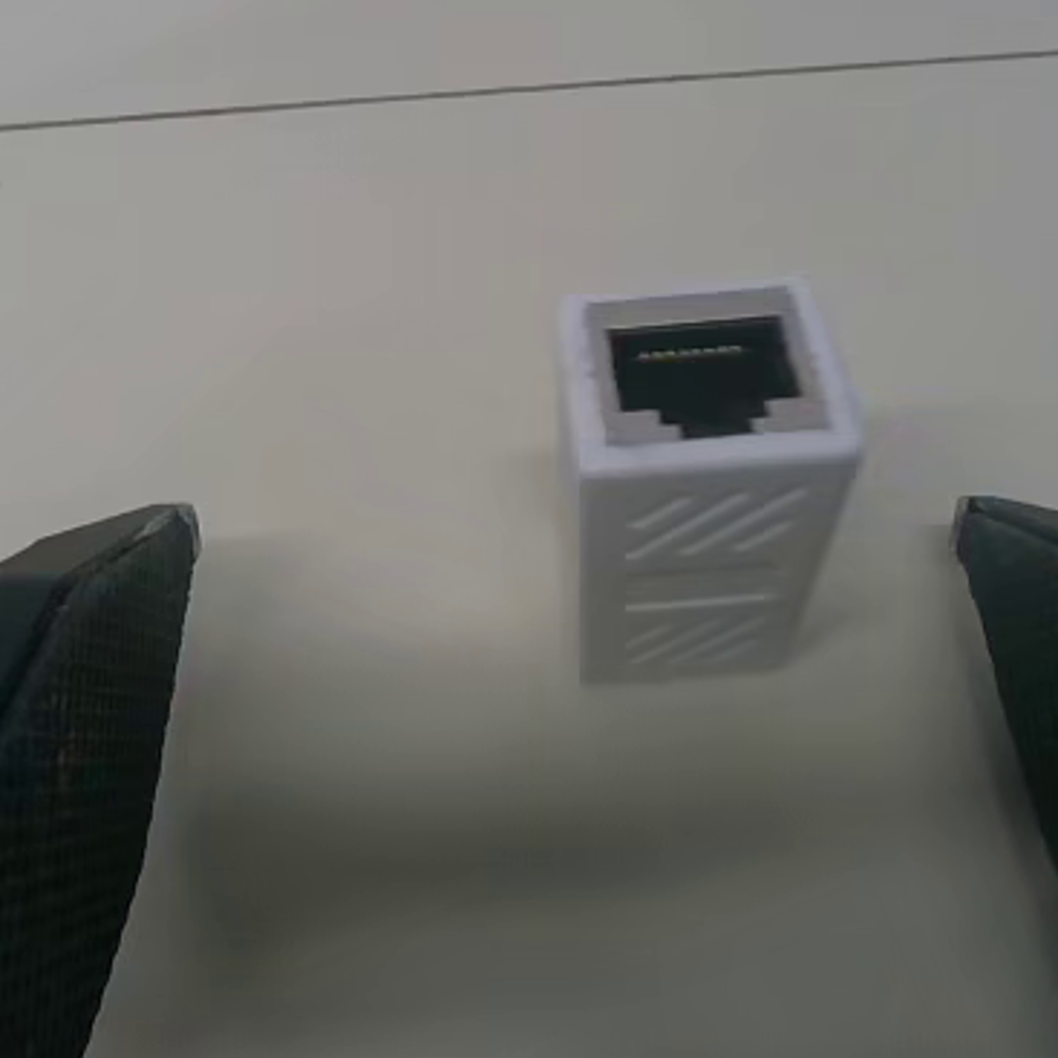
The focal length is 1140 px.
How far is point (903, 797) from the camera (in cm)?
10.0
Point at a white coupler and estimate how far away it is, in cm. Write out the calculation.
Location: (710, 477)
Edges: (573, 491), (858, 471)
Span in the image = √((858 − 573)² + (491 − 471)²) = 286 px
Actual span ≈ 2.1 cm
Distance from the camera = focal length × actual span / span in the image = 1140 × 2.1 / 286 = 8.4 cm
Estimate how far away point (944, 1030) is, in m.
0.088
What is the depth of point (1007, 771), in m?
0.101
